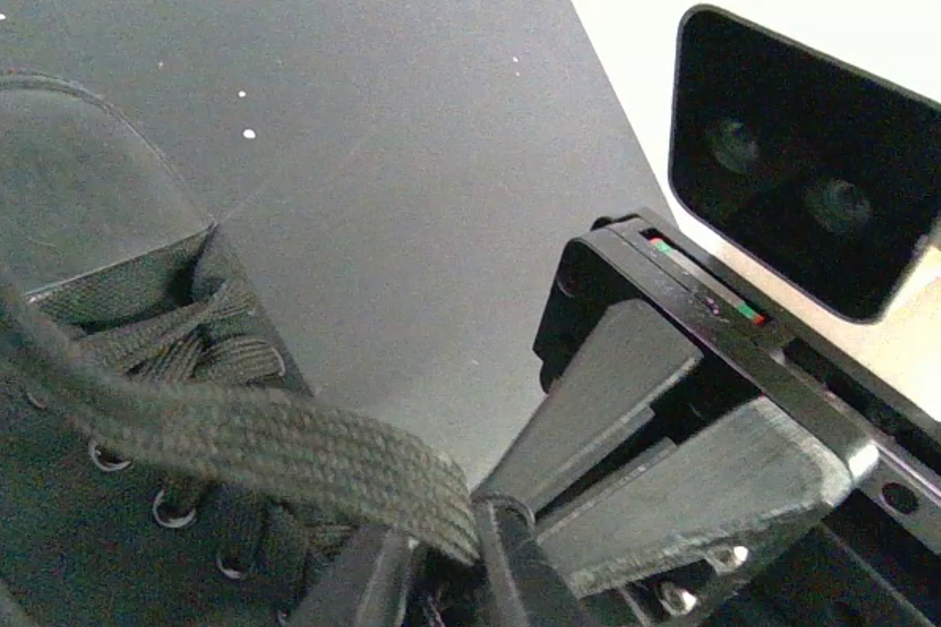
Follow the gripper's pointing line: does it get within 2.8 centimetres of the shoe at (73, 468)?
No.
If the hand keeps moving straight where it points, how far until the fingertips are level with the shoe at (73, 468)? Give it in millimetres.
21 millimetres.
